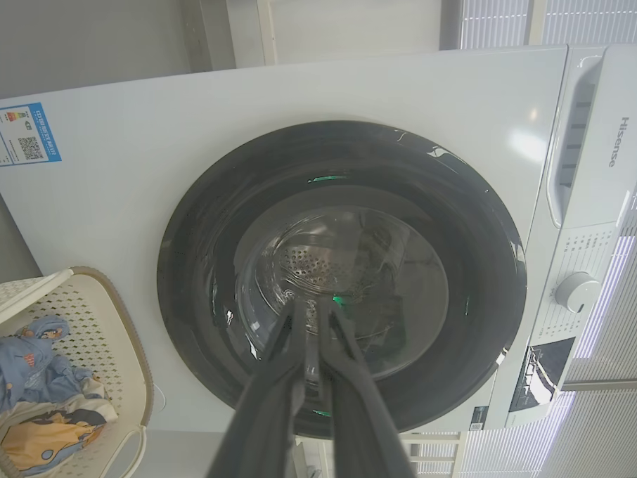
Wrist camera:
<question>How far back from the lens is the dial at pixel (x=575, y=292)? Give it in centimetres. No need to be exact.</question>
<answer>About 43 cm.</answer>
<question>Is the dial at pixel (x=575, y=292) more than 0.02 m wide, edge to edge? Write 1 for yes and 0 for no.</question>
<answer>1</answer>
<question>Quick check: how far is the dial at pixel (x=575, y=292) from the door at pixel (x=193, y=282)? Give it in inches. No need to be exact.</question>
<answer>About 19 in.</answer>
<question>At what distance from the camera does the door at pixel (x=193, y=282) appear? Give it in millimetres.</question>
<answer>About 435 mm.</answer>
